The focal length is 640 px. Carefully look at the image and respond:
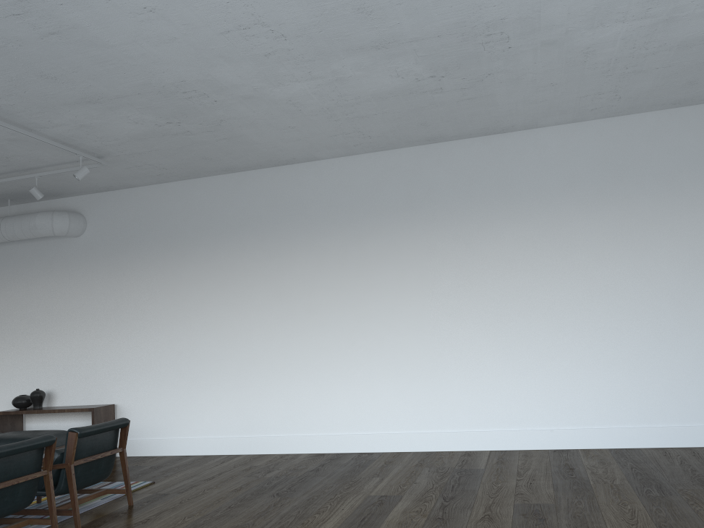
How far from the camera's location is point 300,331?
23.3 ft

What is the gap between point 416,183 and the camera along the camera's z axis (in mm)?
6915

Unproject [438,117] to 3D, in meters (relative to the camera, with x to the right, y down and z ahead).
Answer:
(0.82, -1.39, 6.08)

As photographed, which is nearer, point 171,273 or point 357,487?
point 357,487

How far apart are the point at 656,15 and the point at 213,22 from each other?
2938 millimetres

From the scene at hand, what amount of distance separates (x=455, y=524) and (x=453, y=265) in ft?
10.4

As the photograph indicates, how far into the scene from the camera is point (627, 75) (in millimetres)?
5367

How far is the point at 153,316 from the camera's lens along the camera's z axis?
7.63 metres

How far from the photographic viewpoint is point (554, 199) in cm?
651

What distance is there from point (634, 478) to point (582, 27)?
3.36m

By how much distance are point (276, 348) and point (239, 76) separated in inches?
131

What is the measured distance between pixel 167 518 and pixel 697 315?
4996mm

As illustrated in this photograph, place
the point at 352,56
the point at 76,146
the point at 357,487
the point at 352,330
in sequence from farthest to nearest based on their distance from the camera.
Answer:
the point at 352,330 > the point at 76,146 > the point at 357,487 > the point at 352,56

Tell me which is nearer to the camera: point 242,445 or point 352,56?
point 352,56

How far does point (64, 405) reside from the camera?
7.84m

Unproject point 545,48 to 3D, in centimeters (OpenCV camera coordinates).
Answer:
(142, -158, 473)

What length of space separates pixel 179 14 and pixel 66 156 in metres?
3.20

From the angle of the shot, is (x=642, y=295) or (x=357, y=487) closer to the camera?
(x=357, y=487)

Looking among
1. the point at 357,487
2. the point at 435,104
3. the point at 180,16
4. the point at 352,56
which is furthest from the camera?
the point at 435,104

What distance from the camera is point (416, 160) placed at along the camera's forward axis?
22.8 feet

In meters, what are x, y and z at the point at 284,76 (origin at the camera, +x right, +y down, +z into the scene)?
(-0.51, -1.43, 4.89)

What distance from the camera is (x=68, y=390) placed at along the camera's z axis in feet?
25.7

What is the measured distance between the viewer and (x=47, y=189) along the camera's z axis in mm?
7692
